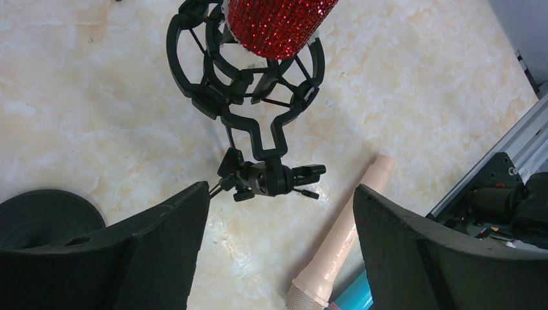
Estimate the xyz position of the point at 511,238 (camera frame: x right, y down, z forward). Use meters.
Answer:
(0.364, 0.131, 0.431)

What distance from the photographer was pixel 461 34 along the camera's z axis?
45.4 cm

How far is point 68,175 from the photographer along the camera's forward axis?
289mm

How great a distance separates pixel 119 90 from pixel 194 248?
0.829 feet

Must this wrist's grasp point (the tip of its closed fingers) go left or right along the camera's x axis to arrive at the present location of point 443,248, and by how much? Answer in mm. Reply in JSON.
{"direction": "right", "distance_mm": 41}

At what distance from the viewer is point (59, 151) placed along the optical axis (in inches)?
11.31

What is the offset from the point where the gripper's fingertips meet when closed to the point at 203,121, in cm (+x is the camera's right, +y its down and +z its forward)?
(-8.8, -6.0, 18.2)

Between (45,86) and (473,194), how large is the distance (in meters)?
0.576

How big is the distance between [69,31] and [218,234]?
27.5 centimetres

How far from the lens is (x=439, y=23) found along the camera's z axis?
440 millimetres

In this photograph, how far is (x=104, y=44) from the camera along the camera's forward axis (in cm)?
30.1

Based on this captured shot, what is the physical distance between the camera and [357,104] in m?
0.393

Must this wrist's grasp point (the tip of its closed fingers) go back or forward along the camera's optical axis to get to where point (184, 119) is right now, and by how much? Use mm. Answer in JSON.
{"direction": "forward", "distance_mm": 175}

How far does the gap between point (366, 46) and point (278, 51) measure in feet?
1.085

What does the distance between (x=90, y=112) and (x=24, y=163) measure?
0.079m

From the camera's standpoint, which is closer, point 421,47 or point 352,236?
point 352,236

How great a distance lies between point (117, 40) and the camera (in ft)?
1.002

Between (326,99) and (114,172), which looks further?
(326,99)

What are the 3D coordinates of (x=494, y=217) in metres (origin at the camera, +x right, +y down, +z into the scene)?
(0.307, 0.090, 0.393)

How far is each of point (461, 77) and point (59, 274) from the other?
54.6cm

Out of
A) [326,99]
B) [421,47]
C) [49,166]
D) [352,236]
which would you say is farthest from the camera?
[421,47]

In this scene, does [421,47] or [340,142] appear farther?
[421,47]

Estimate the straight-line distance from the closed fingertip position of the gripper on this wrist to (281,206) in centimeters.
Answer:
21.2

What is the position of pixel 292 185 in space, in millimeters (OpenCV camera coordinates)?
(8, 17, 155)

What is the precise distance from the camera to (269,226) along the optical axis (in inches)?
13.83

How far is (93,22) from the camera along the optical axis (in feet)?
0.981

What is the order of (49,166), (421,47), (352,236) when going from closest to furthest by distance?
(49,166)
(352,236)
(421,47)
